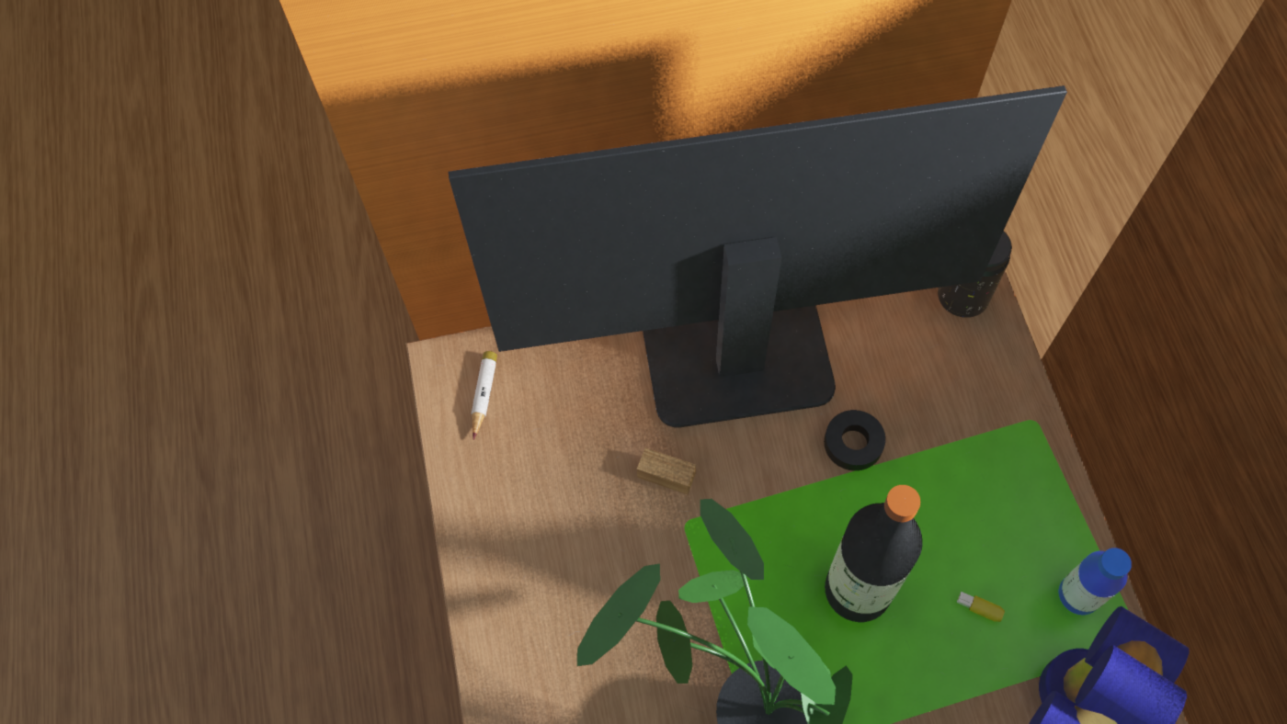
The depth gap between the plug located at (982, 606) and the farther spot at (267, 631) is ninety-four centimetres.
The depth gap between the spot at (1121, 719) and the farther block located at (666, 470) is thirty-seven centimetres.
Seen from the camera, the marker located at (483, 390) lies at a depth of one hundred forty-nine centimetres.
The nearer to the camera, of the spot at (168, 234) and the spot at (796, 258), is the spot at (796, 258).
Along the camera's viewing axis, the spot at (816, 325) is one hundred fifty-two centimetres out.
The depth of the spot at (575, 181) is one hundred twelve centimetres.
